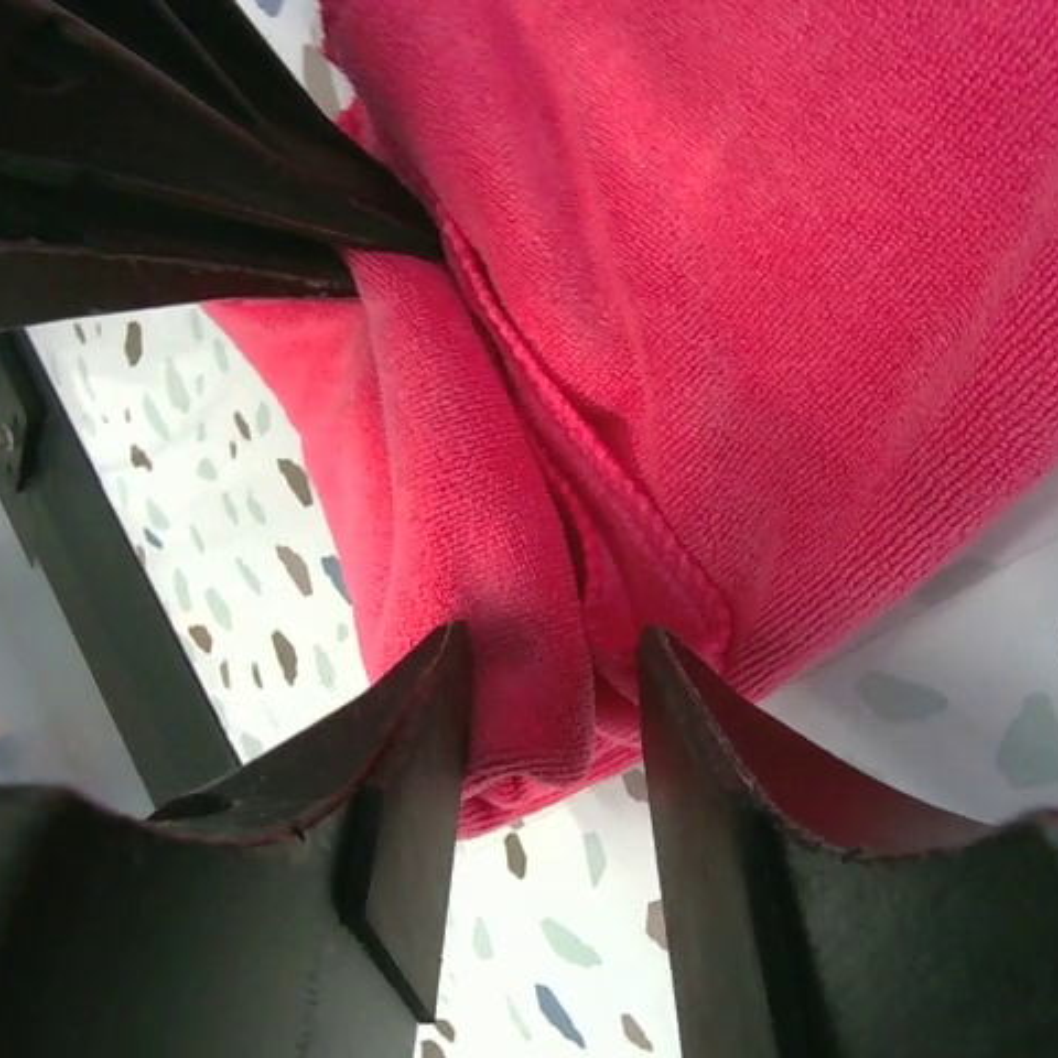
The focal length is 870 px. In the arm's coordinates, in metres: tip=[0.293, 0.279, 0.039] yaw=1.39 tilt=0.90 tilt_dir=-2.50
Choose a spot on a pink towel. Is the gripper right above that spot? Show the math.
Pink towel: pixel (803, 274)
Going straight down, the gripper lands at: (551, 646)
Gap right in the picture ≈ 0.031 m
Gap up in the picture ≈ 0.062 m
Picture right, in the arm's axes = (cos(yaw), sin(yaw)) = (cos(1.39), sin(1.39)) = (0.180, 0.984)
Picture up, in the arm's axes = (-sin(yaw), cos(yaw)) = (-0.984, 0.180)
Move = gap right × picture right + gap up × picture up = 0.031 × (0.180, 0.984) + 0.062 × (-0.984, 0.180) = (-0.055, 0.042) m
New position = tip + move = (0.293, 0.279) + (-0.055, 0.042) = (0.238, 0.321) m
Length of the move = √((-0.055)² + 0.042²) = 0.069 m
Lined up (within 0.02 m)? 0.069 ≥ 0.02, so no
